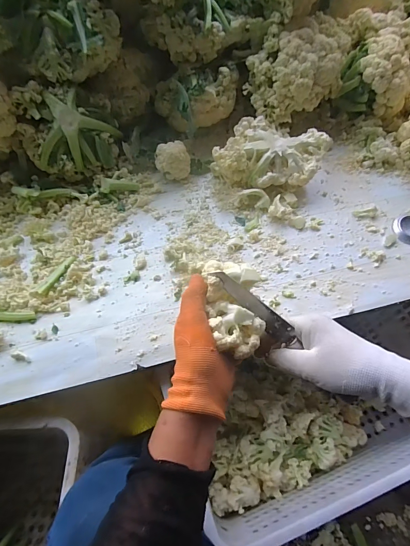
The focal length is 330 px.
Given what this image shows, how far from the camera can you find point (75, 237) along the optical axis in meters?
0.590

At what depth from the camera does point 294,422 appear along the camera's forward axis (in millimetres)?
650

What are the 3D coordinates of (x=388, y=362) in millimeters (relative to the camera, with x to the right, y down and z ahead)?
(164, 80, 298)

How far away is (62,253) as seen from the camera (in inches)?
22.57

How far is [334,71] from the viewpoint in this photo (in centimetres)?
62.5

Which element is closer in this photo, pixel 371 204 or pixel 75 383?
pixel 75 383

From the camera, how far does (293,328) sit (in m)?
0.341

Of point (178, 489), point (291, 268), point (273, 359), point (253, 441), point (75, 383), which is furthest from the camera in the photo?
point (253, 441)

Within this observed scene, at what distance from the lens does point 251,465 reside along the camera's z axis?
0.617 metres

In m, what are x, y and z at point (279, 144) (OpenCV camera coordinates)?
(0.135, -0.234, 0.607)

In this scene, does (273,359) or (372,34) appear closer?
(273,359)

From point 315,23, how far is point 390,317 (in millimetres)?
596

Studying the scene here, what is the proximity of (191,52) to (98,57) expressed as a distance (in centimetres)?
16.7

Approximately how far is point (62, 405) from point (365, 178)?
71.0cm

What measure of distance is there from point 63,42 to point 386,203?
2.096ft

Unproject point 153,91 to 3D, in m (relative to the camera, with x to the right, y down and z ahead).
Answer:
(-0.101, -0.358, 0.657)

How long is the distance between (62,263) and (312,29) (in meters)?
0.621

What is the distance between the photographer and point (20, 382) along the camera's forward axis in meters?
0.478

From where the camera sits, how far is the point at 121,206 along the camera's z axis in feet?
2.048

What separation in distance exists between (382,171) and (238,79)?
0.345 meters

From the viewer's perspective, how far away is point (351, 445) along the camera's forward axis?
0.671m

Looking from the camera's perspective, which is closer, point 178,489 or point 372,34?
point 178,489

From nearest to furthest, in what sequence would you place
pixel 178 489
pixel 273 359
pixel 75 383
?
pixel 178 489 → pixel 273 359 → pixel 75 383
